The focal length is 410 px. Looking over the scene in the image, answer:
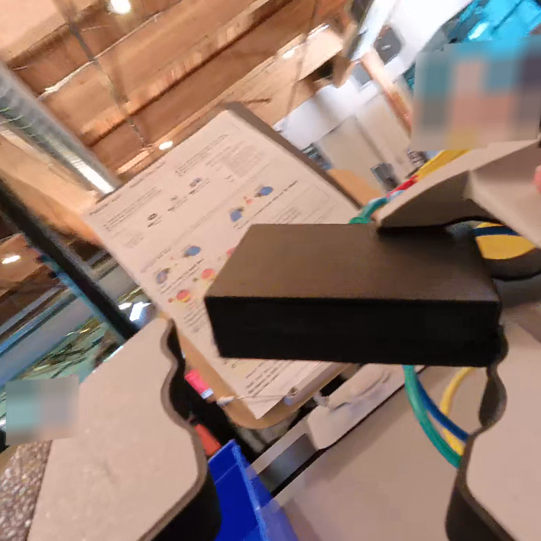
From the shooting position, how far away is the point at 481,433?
7.2 centimetres

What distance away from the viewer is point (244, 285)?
0.123m

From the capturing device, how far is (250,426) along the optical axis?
1.531ft

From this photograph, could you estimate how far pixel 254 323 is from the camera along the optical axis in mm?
120

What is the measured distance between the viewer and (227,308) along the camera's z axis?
120 millimetres

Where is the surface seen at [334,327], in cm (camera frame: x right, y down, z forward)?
(1.9, 1.7, 11.4)

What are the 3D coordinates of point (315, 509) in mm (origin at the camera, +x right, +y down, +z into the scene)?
(49, 264, 403)

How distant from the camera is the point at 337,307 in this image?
11.1 centimetres

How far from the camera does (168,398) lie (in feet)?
0.299

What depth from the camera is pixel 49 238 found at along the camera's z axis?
916 millimetres

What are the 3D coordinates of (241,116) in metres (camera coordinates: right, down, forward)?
(-0.034, -0.232, 0.727)

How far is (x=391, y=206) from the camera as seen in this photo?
142mm
